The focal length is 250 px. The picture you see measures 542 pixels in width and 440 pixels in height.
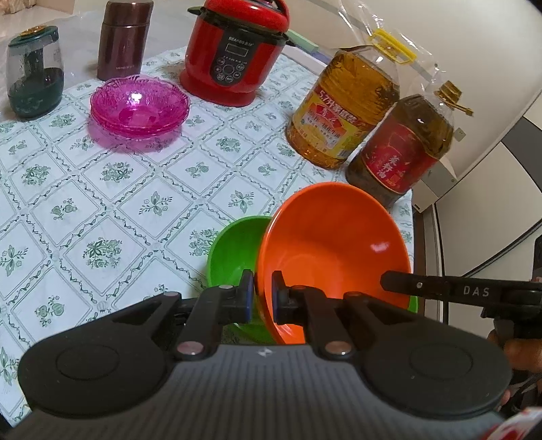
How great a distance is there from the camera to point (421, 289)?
0.16 m

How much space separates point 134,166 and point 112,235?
12.6 cm

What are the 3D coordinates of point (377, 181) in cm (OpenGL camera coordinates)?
(25.8, 7.4, -53.4)

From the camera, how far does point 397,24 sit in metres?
1.16

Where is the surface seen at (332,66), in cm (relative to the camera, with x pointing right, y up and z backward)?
(14.2, 30.9, -44.9)

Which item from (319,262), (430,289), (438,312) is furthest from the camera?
(438,312)

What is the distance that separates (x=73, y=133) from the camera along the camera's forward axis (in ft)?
1.07

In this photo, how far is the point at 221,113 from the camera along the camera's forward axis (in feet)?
1.68

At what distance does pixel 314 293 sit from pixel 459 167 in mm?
2172

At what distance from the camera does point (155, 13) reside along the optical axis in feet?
2.60

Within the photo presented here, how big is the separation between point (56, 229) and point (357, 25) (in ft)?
6.16

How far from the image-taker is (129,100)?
0.39 meters

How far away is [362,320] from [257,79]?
0.57 meters

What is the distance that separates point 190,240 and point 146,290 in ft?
0.30

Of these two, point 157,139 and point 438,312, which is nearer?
point 157,139

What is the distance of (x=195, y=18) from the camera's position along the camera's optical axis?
2.925 ft

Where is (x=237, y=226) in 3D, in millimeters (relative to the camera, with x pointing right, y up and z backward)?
(-29, -13, -272)

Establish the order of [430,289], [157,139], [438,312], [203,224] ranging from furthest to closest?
[438,312]
[157,139]
[203,224]
[430,289]

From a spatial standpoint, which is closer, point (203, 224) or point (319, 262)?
point (319, 262)

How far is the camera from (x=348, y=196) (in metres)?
0.20

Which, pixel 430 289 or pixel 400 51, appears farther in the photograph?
pixel 400 51

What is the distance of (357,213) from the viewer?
0.690ft

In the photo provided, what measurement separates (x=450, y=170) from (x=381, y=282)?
173.6 cm
